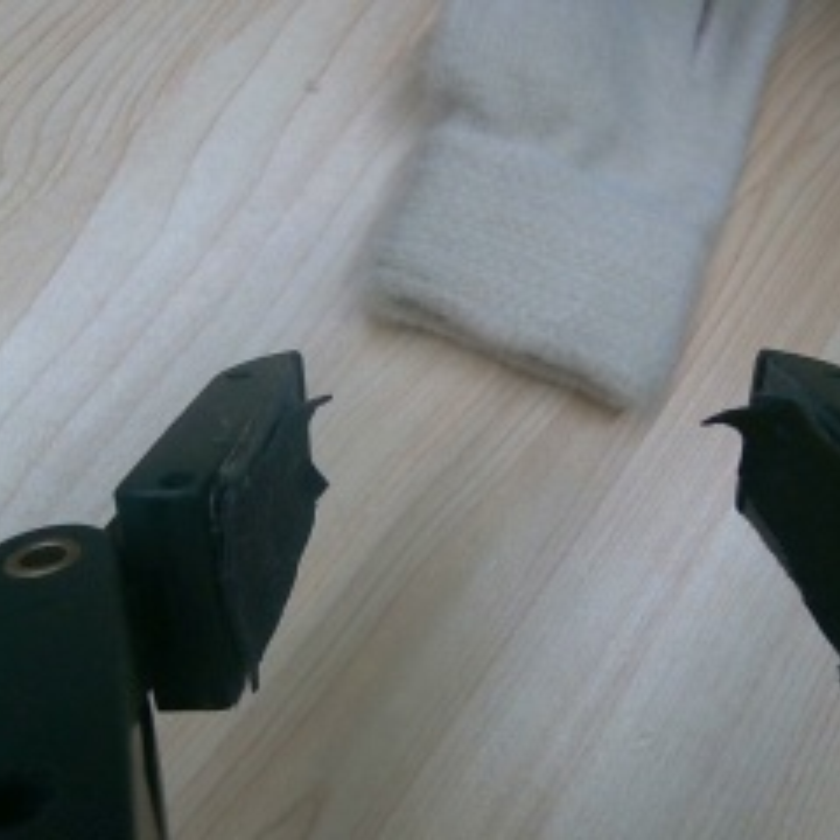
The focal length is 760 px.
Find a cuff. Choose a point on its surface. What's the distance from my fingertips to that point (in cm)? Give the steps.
Where the fingertips would meet: at (510, 387), depth ≈ 10.8 cm
Cuff: at (530, 278), depth ≈ 19.1 cm
Forward = object depth − fingertip depth = 19.1 − 10.8 = 8.3 cm
Right of the fingertips ≈ 0.9 cm
Down from the fingertips ≈ -3.1 cm
Distance = √(forward² + right² + down²) = √(8.3² + 0.9² + (-3.1)²) = 8.9 cm
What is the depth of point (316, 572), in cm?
16.5
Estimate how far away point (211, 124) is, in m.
0.194
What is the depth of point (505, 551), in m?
0.174
